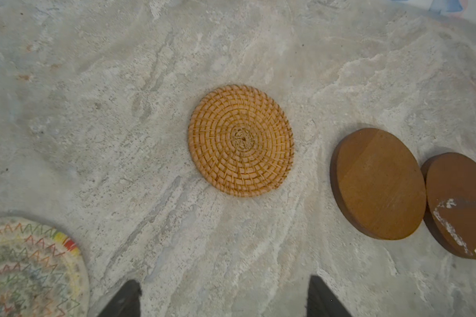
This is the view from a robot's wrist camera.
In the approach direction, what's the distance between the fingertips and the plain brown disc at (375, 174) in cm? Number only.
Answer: 16.7
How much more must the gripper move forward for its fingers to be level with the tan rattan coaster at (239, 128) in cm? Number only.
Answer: 17.5
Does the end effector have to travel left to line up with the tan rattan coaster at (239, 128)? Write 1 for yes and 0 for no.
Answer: 0
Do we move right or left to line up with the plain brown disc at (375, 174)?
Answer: right
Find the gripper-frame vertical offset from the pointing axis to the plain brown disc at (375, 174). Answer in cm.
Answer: down: 6.2
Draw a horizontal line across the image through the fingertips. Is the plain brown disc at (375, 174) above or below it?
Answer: above
